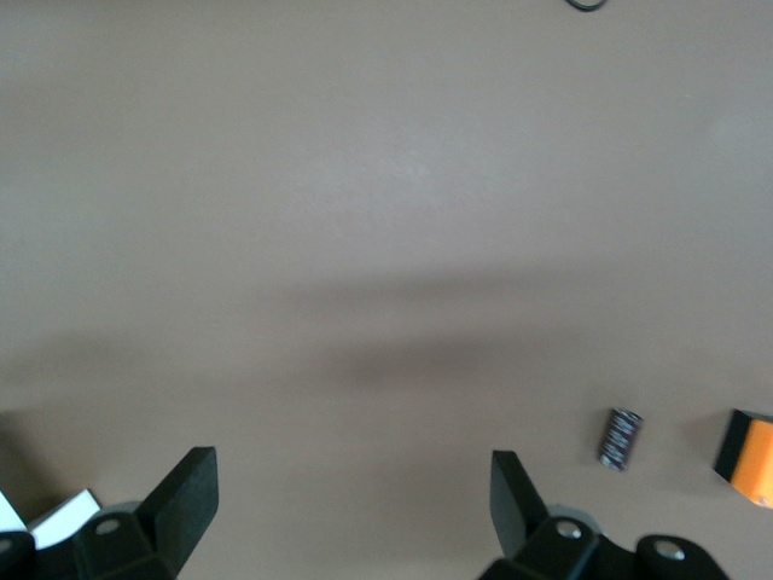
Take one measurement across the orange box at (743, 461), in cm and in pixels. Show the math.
Physical size ≈ 8.4 cm
Edge pixels: (743, 412), (743, 494)
Size in pixels = 494 − 412 = 82 px
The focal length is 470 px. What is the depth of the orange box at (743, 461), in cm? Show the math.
Distance = focal length × physical size ÷ size in pixels = 470 × 8.4 ÷ 82 = 48.1 cm
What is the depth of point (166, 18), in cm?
48.4
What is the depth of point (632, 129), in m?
0.48
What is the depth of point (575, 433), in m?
0.53
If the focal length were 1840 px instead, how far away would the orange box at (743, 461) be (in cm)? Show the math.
Distance = focal length × physical size ÷ size in pixels = 1840 × 8.4 ÷ 82 = 188.5 cm
